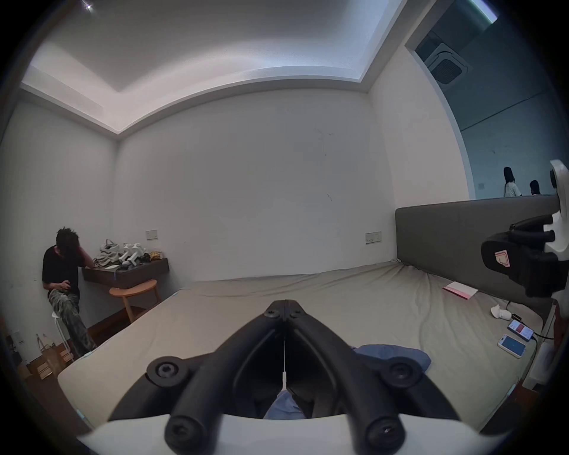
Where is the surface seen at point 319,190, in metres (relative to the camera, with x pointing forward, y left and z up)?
(1.403, -0.295, 0.323)

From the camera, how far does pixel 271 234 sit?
4.634 ft

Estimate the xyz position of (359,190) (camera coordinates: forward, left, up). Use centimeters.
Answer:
(140.3, -67.5, 33.7)

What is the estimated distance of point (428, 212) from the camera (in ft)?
3.061

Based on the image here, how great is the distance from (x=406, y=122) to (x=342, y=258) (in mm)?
1347

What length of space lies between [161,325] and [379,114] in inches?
98.01

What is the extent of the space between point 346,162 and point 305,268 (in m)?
1.019

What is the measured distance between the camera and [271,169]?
4.577 feet

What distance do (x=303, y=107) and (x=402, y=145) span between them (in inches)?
39.55

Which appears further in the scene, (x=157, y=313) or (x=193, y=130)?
(x=193, y=130)

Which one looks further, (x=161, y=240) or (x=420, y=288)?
(x=161, y=240)

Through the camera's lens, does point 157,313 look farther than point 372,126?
No

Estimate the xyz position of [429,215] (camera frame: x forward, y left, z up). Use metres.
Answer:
(0.928, -1.048, 0.092)

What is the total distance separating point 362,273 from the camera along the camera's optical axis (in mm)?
1225

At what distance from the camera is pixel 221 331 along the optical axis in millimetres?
672

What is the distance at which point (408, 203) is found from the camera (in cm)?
121.5

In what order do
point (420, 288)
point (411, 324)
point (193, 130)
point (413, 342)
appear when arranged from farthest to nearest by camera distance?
1. point (193, 130)
2. point (420, 288)
3. point (411, 324)
4. point (413, 342)

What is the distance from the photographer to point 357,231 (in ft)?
4.636

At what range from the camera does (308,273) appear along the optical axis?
1.422m

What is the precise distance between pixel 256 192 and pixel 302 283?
0.833m

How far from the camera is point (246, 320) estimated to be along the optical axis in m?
0.772

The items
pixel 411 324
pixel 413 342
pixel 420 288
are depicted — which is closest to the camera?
pixel 413 342

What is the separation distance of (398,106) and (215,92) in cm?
175.5
